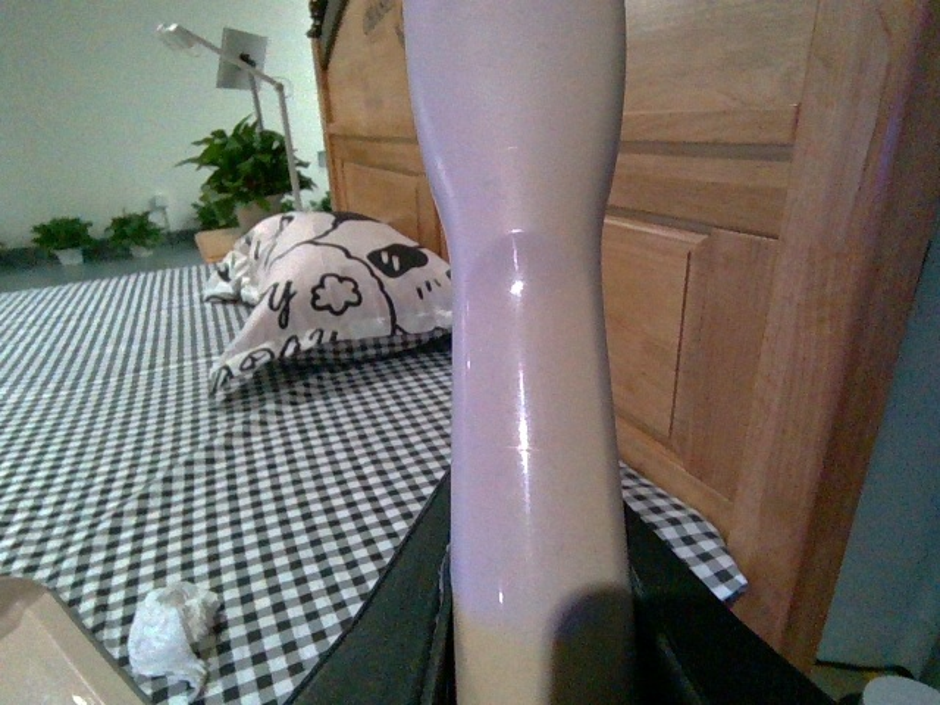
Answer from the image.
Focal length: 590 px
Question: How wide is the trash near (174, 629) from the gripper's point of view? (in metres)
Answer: 0.058 metres

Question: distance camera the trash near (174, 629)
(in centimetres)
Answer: 40.5 centimetres

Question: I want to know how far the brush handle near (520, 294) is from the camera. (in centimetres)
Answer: 8.4 centimetres

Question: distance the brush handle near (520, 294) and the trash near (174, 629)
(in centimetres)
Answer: 43.4 centimetres

